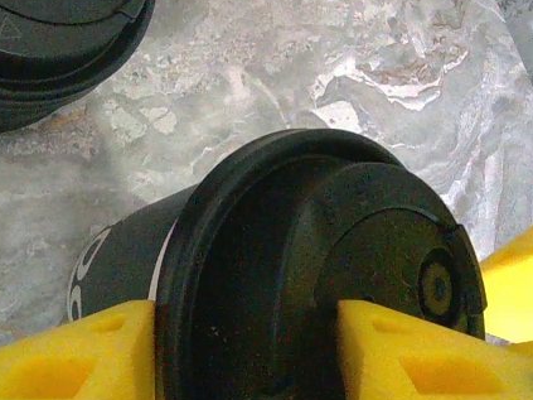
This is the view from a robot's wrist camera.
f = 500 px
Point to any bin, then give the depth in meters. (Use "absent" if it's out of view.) absent
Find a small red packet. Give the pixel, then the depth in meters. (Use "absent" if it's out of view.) absent
